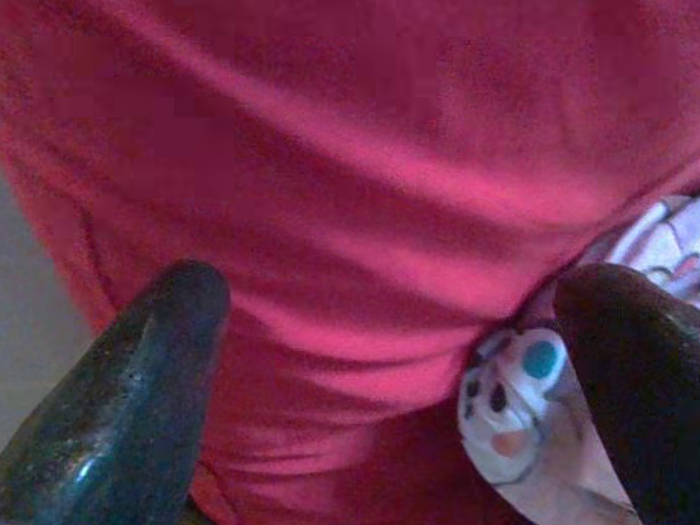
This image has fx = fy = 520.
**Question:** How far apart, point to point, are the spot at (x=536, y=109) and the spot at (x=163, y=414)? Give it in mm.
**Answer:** About 118 mm apart.

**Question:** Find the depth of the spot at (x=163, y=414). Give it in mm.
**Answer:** The spot at (x=163, y=414) sits about 68 mm away.

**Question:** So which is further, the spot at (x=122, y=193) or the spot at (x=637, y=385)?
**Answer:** Probably the spot at (x=122, y=193).

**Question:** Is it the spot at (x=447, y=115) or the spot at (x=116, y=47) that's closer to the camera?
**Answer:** The nearer one is the spot at (x=116, y=47).

